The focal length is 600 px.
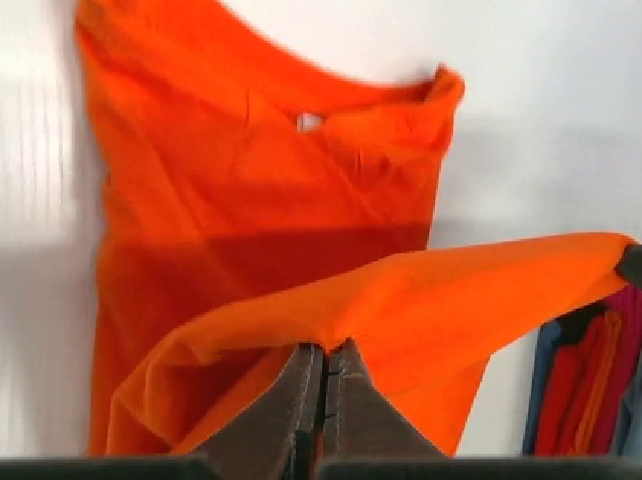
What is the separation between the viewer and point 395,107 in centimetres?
33.2

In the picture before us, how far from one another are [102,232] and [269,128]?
8.7cm

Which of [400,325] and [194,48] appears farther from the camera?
[194,48]

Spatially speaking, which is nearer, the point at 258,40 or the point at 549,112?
the point at 258,40

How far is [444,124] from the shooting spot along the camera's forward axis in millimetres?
357

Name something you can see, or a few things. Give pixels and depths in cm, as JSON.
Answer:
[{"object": "shirt", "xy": [249, 163], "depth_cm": 27.6}]

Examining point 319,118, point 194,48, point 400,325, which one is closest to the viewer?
point 400,325

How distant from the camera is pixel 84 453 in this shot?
249 mm

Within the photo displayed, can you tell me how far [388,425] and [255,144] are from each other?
205mm

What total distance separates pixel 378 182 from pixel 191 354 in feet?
0.62

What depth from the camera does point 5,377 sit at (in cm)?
22.8

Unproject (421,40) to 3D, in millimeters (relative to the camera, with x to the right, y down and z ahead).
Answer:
(61, -120, 362)

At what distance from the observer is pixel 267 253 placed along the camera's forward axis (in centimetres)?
28.9

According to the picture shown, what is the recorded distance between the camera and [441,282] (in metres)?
0.19

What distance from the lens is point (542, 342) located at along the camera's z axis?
19.30 inches

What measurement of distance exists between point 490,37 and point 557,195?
0.15 m

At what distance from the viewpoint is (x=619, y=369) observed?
0.45 meters

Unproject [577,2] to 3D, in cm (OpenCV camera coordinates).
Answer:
(20.7, -19.2, 47.9)
